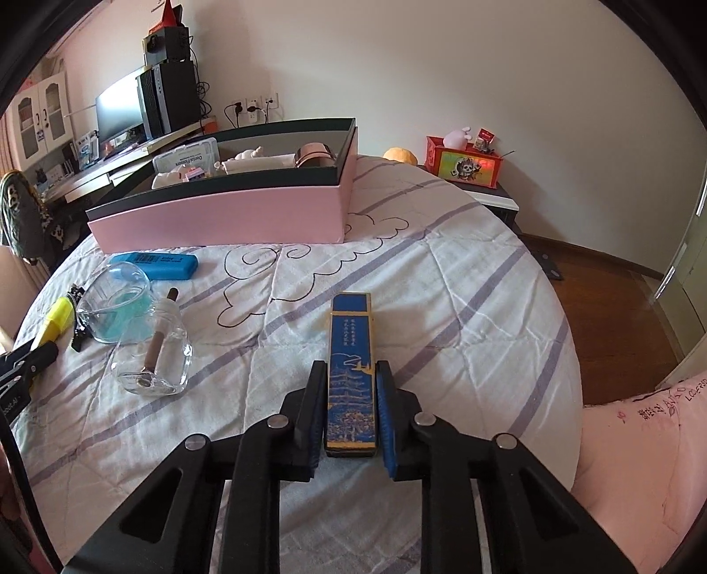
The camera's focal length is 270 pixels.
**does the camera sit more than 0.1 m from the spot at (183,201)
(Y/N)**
Y

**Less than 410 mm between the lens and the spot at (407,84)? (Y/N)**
N

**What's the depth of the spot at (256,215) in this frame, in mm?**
183

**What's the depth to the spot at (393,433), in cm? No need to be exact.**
8

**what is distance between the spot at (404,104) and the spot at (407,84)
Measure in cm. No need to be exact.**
10

